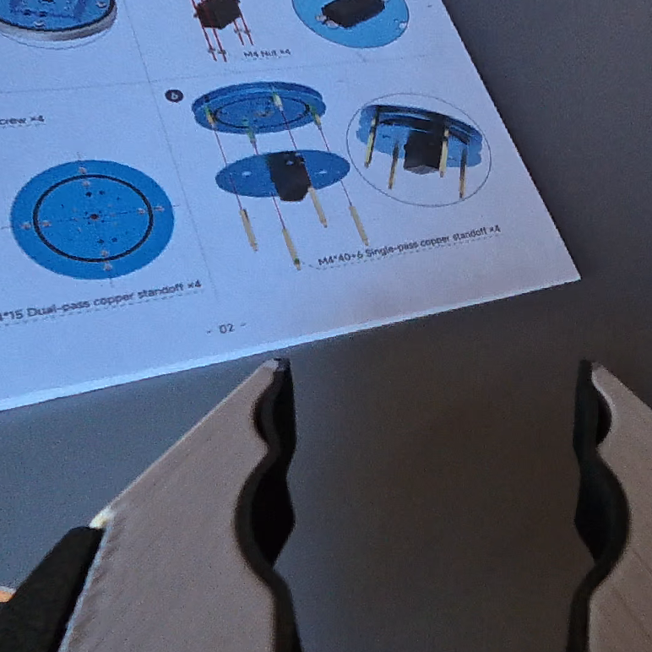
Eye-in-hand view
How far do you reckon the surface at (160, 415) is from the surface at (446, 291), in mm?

I get 85 millimetres.

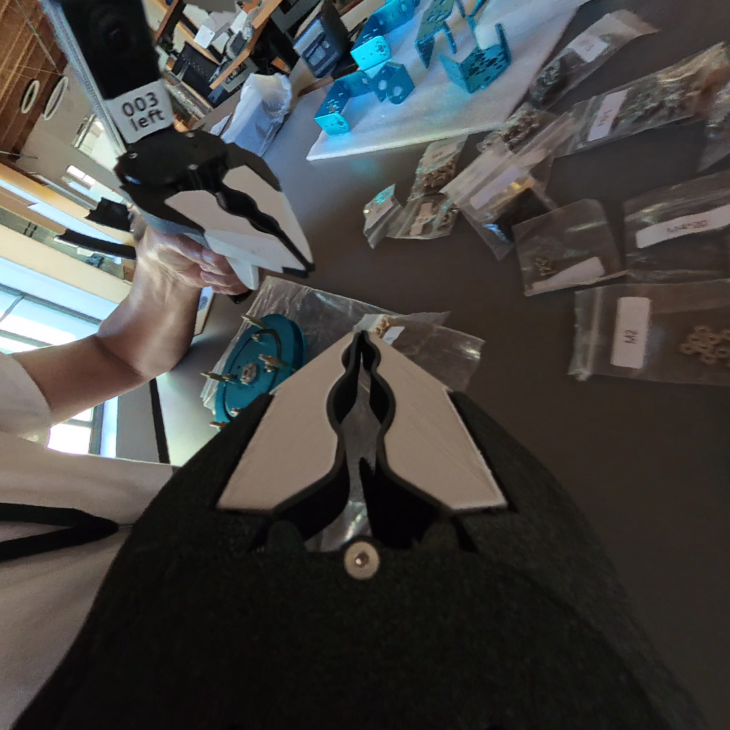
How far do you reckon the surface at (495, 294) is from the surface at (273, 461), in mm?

I get 157 millimetres.

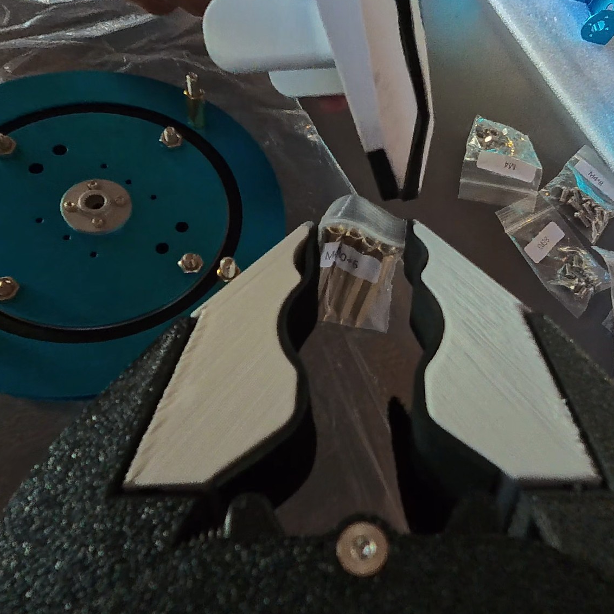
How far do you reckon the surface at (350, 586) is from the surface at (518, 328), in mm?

I get 57 millimetres.

